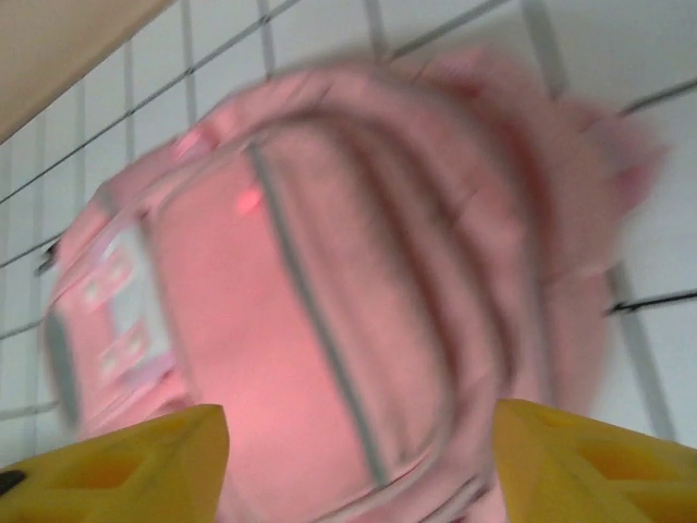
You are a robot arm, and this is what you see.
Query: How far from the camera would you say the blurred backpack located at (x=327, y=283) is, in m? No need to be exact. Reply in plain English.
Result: Along the camera's viewing axis, the blurred backpack located at (x=327, y=283) is 0.23 m out.
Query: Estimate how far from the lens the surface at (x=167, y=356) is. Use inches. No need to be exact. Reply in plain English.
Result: The distance between the lens and the surface at (x=167, y=356) is 11 in.
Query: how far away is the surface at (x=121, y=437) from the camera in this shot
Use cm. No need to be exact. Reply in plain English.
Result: The camera is separated from the surface at (x=121, y=437) by 7 cm.
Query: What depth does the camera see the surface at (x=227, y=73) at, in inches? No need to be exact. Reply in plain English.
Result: In camera coordinates, the surface at (x=227, y=73) has a depth of 16 in.
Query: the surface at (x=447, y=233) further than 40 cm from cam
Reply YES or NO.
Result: NO
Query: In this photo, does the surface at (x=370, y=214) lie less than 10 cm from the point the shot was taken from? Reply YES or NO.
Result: NO
